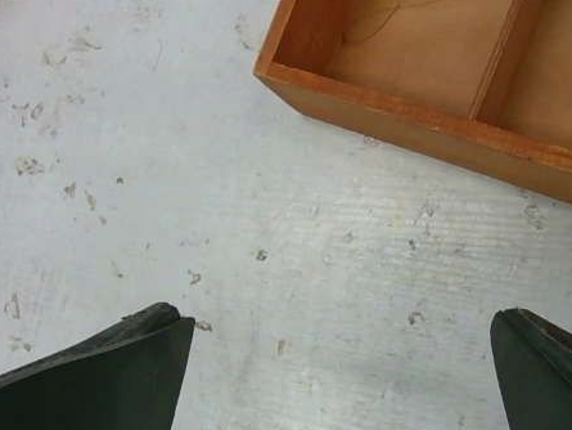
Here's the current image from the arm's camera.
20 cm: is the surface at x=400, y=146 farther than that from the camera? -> yes
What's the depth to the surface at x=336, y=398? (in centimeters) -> Estimated at 23.7 cm.
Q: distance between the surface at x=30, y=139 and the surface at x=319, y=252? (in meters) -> About 0.192 m, straight-line.
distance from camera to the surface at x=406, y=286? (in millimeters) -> That's 233 mm.
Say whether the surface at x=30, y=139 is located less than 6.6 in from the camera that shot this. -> no
